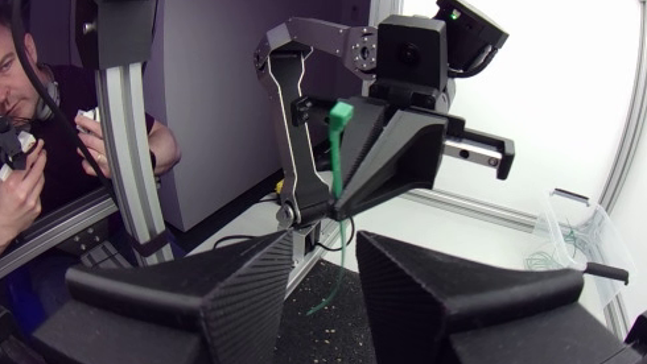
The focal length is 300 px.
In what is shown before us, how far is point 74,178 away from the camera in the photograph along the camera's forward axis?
0.524 m

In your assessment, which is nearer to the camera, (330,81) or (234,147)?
(234,147)

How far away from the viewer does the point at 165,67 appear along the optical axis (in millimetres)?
1204

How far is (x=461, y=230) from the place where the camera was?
70.4 cm

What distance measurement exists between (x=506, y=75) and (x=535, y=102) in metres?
0.103

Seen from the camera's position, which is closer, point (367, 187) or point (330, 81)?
point (367, 187)

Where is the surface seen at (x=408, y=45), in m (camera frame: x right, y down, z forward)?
(0.056, -0.089, 0.176)

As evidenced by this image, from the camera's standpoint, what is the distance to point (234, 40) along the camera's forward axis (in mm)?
1517

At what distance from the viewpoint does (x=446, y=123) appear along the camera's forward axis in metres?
0.162

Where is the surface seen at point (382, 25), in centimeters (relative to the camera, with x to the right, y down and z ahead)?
(3.9, -10.3, 17.6)

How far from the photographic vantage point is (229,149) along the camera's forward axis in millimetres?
1802

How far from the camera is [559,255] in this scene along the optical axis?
36.7 cm

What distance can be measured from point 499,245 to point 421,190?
0.270 m

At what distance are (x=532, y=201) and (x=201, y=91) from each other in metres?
1.551

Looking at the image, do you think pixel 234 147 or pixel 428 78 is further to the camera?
pixel 234 147

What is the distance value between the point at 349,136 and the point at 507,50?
67.2 centimetres

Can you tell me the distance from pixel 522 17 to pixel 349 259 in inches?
27.60

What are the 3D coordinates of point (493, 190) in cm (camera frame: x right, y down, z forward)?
(47.0, 3.2, 74.0)

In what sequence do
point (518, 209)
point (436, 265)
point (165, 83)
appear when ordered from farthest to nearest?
point (165, 83) → point (518, 209) → point (436, 265)

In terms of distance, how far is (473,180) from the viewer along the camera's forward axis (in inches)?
29.79

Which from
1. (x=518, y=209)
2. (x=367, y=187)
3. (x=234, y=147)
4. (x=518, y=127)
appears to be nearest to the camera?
(x=367, y=187)

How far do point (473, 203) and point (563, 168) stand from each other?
0.926 feet

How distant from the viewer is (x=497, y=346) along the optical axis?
3.2 cm
